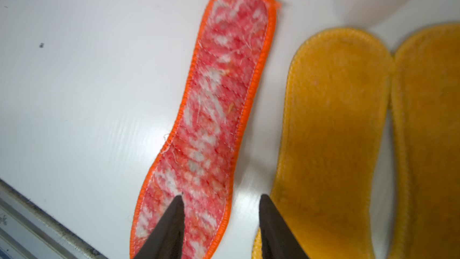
tool tip to the insole at (x=342, y=64) along axis (centimetres)	5.1
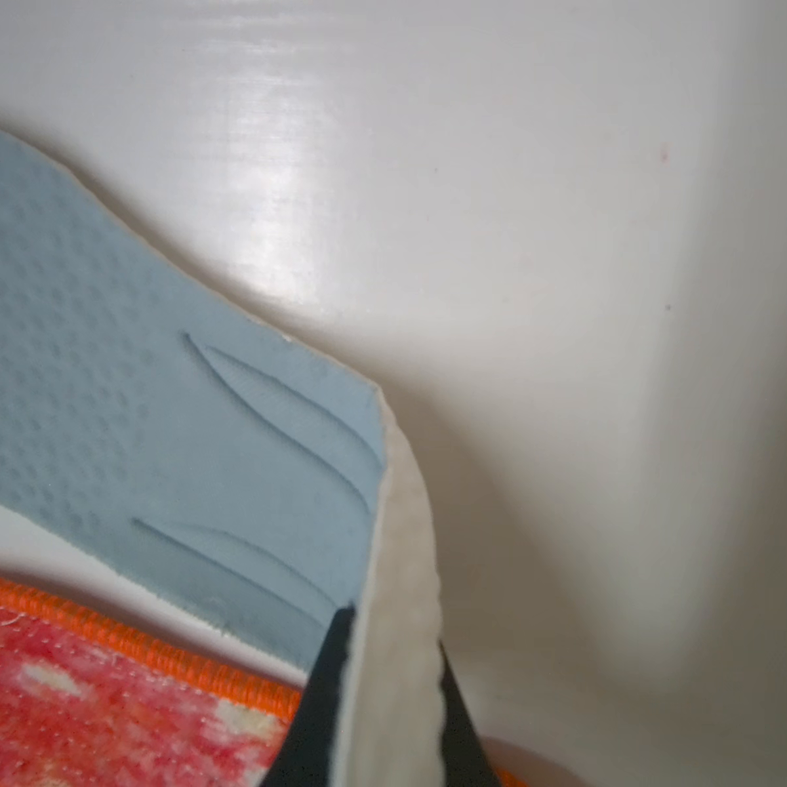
tool tip to the grey-blue insole at (x=9, y=329) along axis (centimetres)	3.4
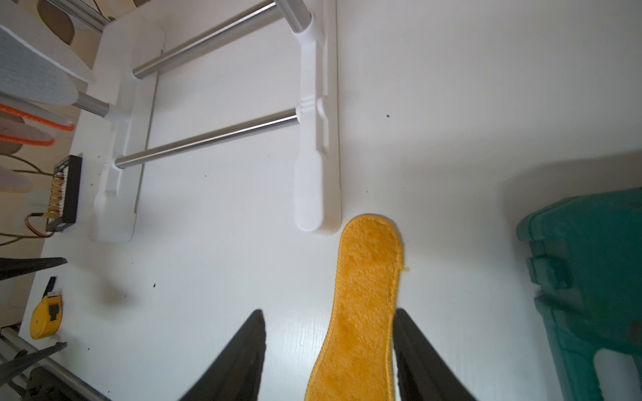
tool tip to the yellow insole at (x=351, y=375) along axis (centimetres)	4.9
